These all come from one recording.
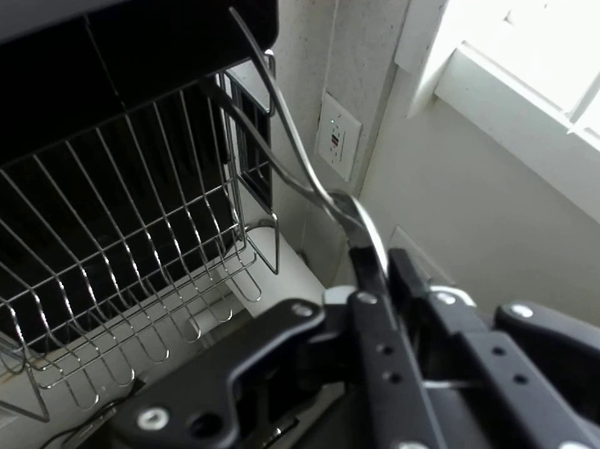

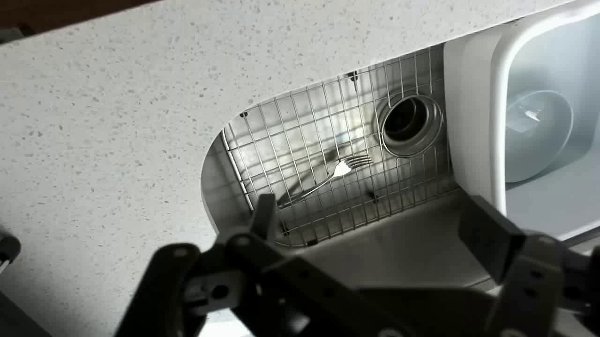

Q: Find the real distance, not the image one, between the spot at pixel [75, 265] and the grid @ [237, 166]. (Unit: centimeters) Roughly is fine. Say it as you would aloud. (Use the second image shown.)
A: twenty-two centimetres
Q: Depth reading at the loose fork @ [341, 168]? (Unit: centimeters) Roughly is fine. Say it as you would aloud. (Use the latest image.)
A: fifty-four centimetres
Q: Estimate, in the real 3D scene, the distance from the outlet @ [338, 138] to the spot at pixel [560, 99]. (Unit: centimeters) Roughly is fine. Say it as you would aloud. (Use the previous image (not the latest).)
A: thirty-four centimetres
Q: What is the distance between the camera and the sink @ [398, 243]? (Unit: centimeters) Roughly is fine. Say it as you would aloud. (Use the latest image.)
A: fifty-two centimetres
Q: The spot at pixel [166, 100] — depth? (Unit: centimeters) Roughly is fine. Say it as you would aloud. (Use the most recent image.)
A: thirty-one centimetres
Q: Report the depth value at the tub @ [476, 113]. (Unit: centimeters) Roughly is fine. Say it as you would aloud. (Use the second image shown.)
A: forty-two centimetres
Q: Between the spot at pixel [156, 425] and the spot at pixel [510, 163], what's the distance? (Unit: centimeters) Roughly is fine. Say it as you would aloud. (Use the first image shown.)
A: forty-nine centimetres
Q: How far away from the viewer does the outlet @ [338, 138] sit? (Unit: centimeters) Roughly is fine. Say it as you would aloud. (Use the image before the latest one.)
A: seventy centimetres
